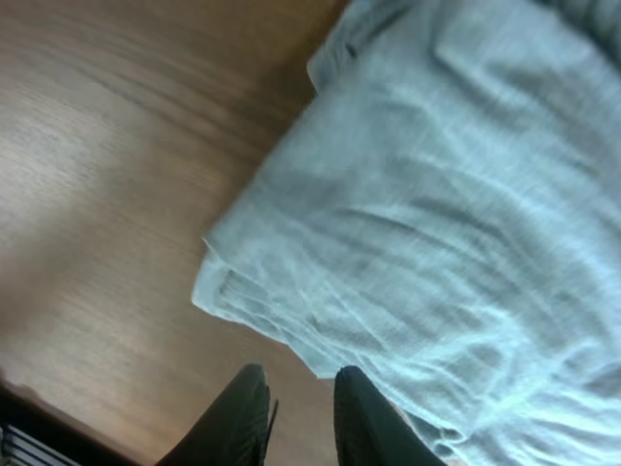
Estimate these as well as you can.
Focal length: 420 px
How much left-right adjustment before the fingers are lined up with the grey cloth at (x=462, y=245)? Tell me briefly. Around 6.8 cm to the right.
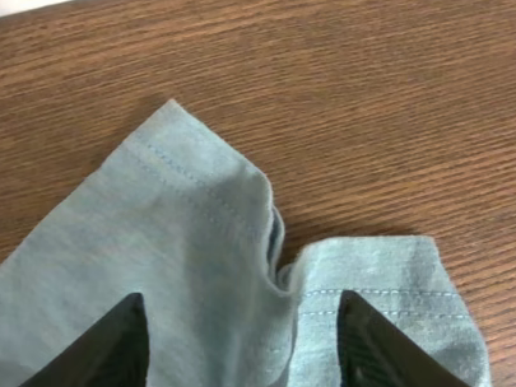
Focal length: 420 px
How much left-right adjustment before the fingers are lined up with the cloth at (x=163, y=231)? Tell me briefly. Around 2.5 cm to the left.
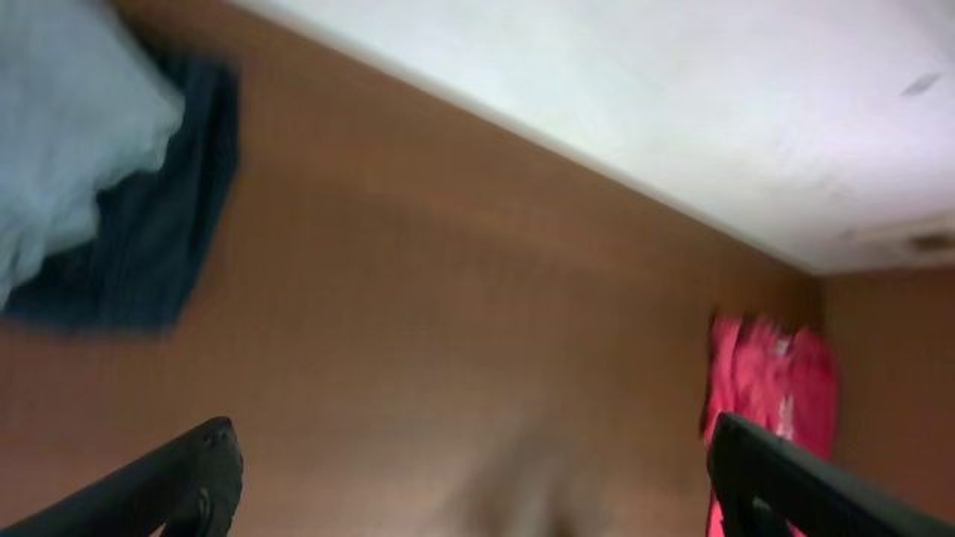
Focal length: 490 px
How much left-right adjustment before the fingers are lined up with the grey cloth at (x=91, y=106)? Tell me briefly. Around 25.7 cm to the left.
